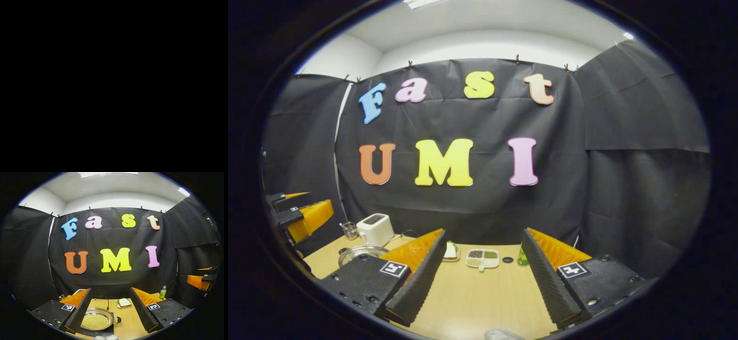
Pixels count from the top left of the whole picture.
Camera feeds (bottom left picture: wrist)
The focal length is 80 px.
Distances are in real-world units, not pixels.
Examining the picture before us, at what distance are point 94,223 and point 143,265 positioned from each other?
800 mm

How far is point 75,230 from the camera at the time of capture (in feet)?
2.677

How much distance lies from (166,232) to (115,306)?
1181 mm

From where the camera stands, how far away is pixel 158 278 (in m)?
0.750

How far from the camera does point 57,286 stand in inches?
27.56

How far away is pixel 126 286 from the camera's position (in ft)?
2.427

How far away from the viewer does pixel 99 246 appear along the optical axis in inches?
31.53

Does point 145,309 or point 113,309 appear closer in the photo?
point 145,309

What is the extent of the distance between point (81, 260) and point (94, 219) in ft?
1.999

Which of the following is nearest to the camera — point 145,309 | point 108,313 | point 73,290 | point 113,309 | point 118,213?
point 145,309

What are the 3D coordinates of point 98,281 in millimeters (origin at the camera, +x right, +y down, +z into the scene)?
(-141, 307, 747)

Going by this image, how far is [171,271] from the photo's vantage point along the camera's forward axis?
0.692 meters

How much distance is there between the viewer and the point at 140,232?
83.5 cm

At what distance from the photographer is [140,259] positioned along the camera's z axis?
0.784 metres

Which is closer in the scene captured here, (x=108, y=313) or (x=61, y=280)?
(x=108, y=313)

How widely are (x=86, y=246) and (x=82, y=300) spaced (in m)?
0.778

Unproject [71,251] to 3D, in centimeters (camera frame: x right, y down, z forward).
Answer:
(-47.4, -5.9, 78.2)
